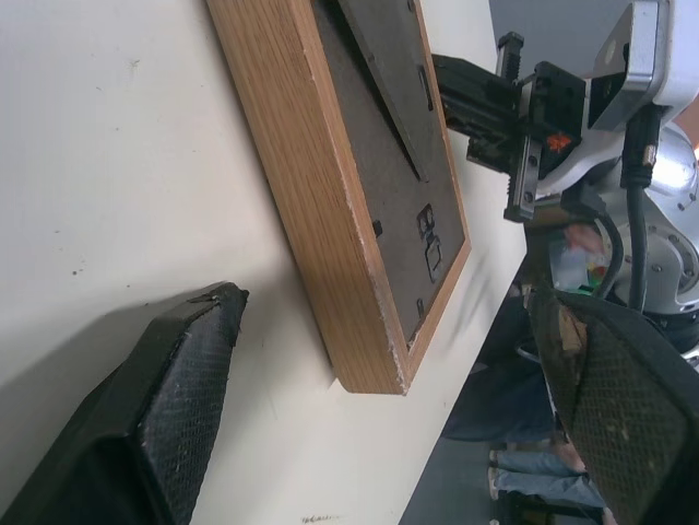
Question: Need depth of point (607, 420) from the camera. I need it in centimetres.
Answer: Estimated at 7.1cm.

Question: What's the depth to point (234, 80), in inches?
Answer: Depth: 4.2in.

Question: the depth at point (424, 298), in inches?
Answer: Estimated at 6.0in.

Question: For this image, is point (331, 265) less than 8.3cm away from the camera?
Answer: no

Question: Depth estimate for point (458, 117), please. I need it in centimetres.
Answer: Roughly 22.2cm from the viewpoint.

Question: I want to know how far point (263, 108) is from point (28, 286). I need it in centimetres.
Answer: Estimated: 6.3cm.

